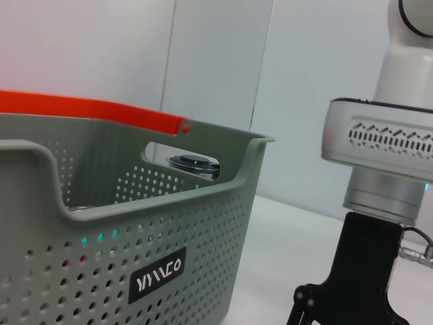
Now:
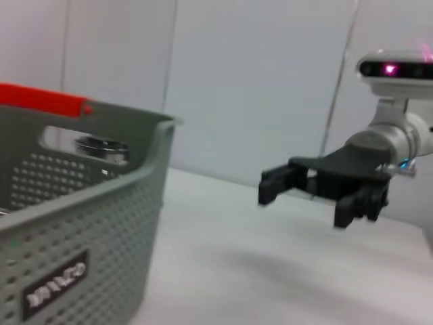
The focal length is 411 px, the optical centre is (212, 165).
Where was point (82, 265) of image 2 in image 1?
[179, 261]
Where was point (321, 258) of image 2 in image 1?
[413, 295]
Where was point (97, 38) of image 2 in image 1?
[194, 67]
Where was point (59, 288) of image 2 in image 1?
[159, 279]
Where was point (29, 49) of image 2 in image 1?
[137, 75]
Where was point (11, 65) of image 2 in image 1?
[121, 89]
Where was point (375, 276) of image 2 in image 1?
out of view
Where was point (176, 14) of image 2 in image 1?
[267, 46]
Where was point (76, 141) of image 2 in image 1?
[170, 160]
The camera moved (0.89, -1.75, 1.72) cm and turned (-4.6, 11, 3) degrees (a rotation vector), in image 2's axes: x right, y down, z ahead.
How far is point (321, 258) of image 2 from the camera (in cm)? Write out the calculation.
Same point in image 1: (413, 295)
Lens distortion: small
Without the rotation = (413, 295) rotated by (4.6, -11, -3) degrees = (325, 244)
Parallax in y = 244 − 258 = -14 px
Pixels from centre = 244 − 165 = 79 px
Depth = (focal length × move down − pixels from centre × move ahead) / parallax = (411 × (-1.75) − 79 × 1.72) / (-14) = (-719.25 − 135.88) / (-14) = -855.13 / (-14) = 61.1 cm
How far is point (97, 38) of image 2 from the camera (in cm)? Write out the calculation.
Same point in image 1: (194, 67)
Lens distortion: small
Without the rotation = (194, 67) rotated by (4.6, -11, -3) degrees = (106, 31)
Parallax in x = 106 − 97 = 9 px, too small to triangulate
Estimated depth ≈ 69.1 cm
